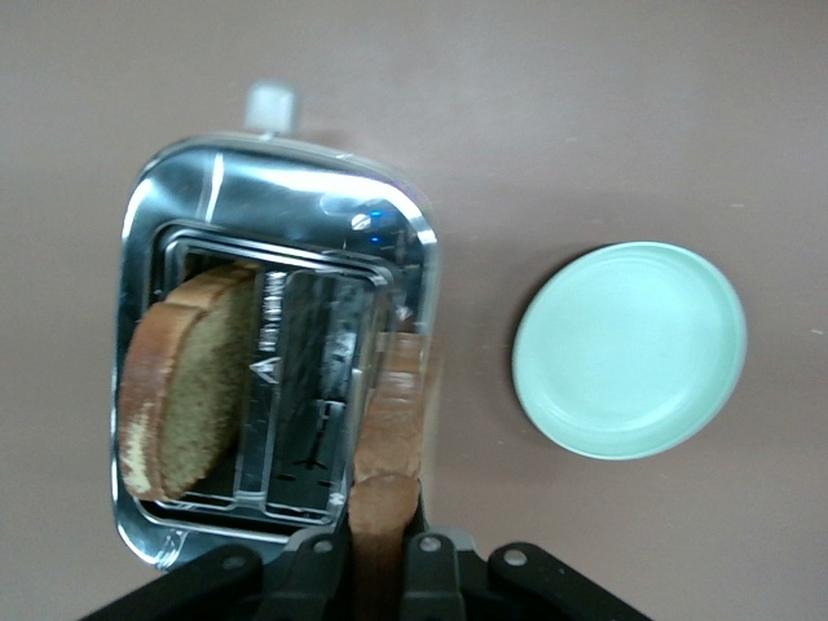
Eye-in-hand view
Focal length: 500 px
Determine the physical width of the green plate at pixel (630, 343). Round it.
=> Around 20 centimeters
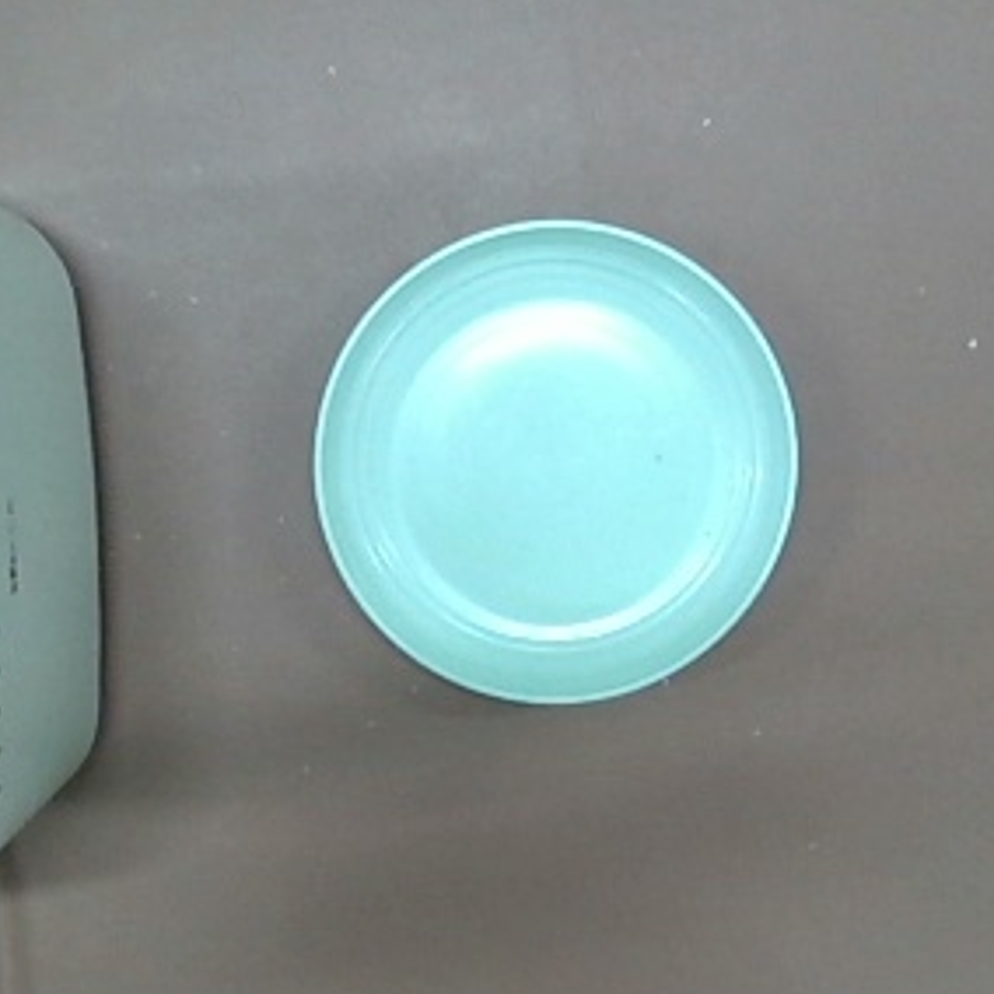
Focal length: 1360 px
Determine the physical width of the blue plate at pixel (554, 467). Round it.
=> Around 20 centimeters
